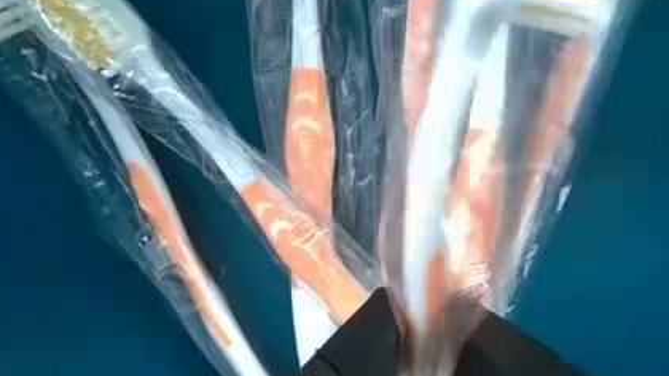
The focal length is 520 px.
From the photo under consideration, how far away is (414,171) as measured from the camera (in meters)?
0.11

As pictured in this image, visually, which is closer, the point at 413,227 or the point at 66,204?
the point at 413,227

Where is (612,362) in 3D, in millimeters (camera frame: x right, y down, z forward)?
(88, 55, 154)

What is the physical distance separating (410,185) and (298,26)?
0.131 ft

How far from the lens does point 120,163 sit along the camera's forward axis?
0.13m

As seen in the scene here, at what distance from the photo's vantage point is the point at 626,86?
0.378 ft

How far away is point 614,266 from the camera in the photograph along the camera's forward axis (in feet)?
0.45

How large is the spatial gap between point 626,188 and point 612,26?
4.4 cm

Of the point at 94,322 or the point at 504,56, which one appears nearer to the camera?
the point at 504,56

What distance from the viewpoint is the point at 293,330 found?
146 mm

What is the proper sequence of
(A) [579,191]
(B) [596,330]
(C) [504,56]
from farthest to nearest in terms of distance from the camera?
(B) [596,330] → (A) [579,191] → (C) [504,56]

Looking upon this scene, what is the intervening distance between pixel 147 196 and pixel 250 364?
0.189 ft

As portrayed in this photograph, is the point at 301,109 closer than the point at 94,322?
Yes

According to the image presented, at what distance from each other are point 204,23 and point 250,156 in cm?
2.9

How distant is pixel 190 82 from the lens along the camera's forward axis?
11.4 cm

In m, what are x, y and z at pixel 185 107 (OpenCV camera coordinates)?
(-0.031, -0.017, 0.114)

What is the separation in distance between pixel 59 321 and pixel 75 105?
57mm

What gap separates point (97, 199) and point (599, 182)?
12.6cm

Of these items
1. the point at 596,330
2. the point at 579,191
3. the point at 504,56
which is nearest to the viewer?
the point at 504,56

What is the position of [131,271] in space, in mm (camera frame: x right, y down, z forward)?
(-54, 22, 140)

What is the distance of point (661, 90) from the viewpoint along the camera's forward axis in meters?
0.11

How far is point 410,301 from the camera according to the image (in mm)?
98

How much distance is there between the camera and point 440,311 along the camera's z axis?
96mm
